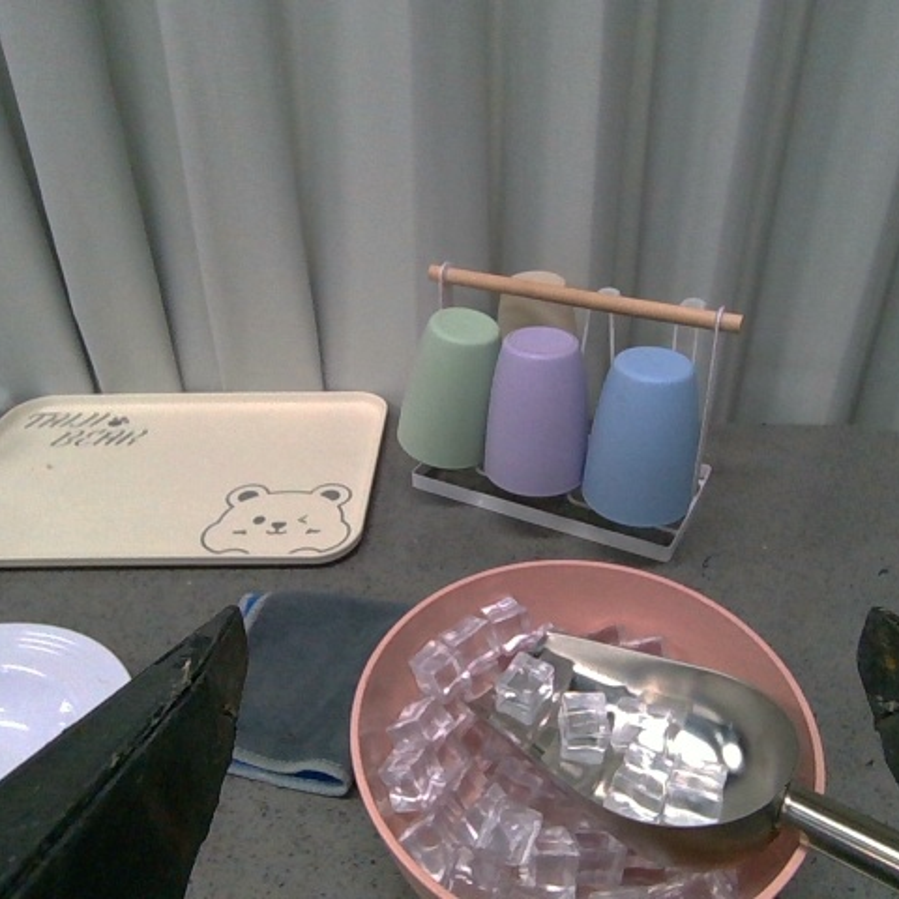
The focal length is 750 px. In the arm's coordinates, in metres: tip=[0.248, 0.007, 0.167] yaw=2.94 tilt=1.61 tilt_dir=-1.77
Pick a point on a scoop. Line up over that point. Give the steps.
Scoop: at (589, 733)
Where the gripper would land: below the image
Offset right in the image: about 0.036 m
Offset up in the image: about 0.159 m
Image right, in the arm's axes = (cos(yaw), sin(yaw)) = (cos(2.94), sin(2.94)) = (-0.980, 0.200)
Image up, in the arm's axes = (-sin(yaw), cos(yaw)) = (-0.200, -0.980)
Move = offset right * image right + offset up * image up = 0.036 * (-0.980, 0.200) + 0.159 * (-0.200, -0.980) = (-0.067, -0.149) m
New position = tip + move = (0.248, 0.007) + (-0.067, -0.149) = (0.181, -0.142) m
Length of the move = sqrt((-0.067)^2 + (-0.149)^2) = 0.163 m
Lined up before the move (within 0.02 m)? 0.163 >= 0.02, so no
